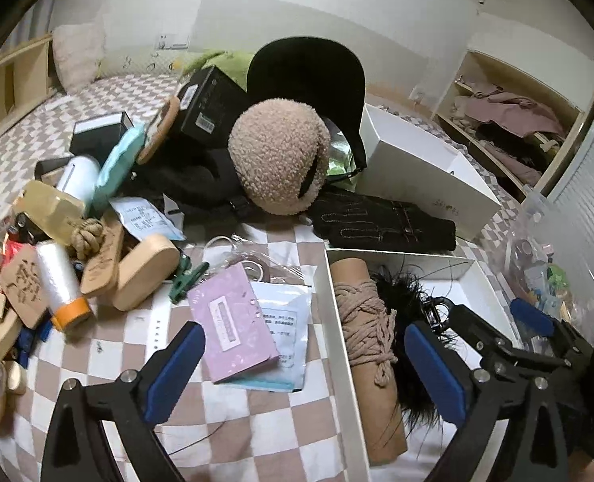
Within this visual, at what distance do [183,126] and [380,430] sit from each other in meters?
0.35

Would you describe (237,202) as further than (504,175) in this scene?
No

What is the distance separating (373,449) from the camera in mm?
130

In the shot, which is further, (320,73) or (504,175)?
(504,175)

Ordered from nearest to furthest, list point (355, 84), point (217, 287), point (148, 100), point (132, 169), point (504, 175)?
point (217, 287) → point (132, 169) → point (355, 84) → point (148, 100) → point (504, 175)

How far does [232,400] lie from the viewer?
168 mm

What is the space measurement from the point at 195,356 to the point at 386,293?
20.1cm

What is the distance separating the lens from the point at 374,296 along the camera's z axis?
0.22 meters

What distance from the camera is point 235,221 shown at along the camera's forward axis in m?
0.31

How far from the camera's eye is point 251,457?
135 millimetres

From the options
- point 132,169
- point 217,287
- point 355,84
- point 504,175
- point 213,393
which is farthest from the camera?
point 504,175

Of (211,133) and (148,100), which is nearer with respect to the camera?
(211,133)

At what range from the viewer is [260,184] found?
0.27 m

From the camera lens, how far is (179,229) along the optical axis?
27.4 centimetres

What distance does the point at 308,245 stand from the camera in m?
0.32

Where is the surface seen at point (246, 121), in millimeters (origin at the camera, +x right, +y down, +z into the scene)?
(-60, -144, 265)

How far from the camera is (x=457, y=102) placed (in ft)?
3.45

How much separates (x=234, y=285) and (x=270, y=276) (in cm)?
3.9

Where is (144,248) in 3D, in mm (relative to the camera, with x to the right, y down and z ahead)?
(-139, 5, 193)

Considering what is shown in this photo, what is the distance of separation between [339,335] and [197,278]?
0.14 m

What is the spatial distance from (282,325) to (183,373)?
123 mm

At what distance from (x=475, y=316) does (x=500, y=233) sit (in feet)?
2.13

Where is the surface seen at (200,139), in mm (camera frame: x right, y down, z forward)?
(-117, -125, 263)
